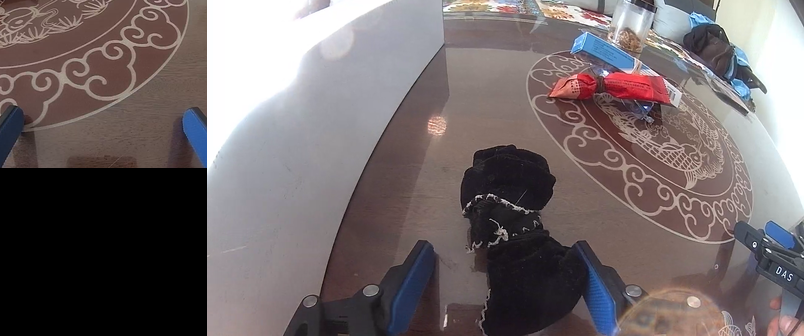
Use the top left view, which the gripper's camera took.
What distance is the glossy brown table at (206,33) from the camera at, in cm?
About 15.3 cm
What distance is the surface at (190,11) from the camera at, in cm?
About 16.6 cm
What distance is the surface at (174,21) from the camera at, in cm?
About 15.8 cm
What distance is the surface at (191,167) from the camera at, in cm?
About 10.3 cm
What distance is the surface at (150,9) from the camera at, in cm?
About 16.5 cm
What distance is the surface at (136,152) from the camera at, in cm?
About 10.9 cm
